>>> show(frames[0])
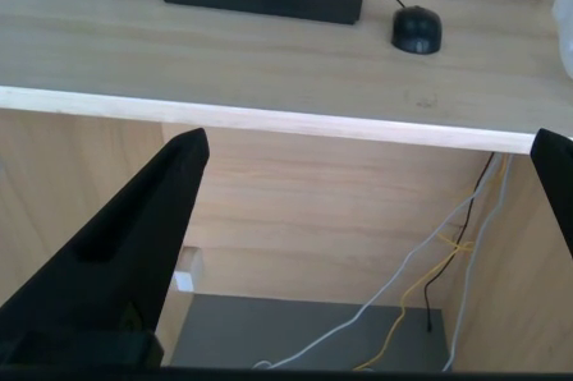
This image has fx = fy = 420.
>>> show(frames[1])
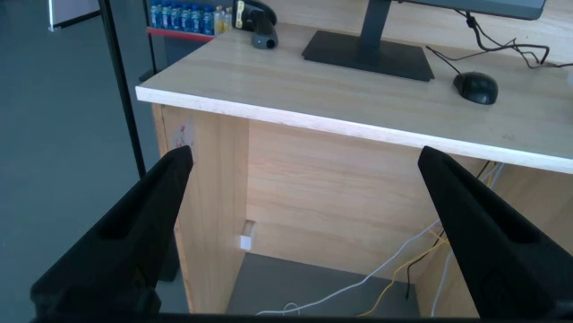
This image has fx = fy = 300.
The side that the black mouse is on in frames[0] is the right.
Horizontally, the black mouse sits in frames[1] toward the right.
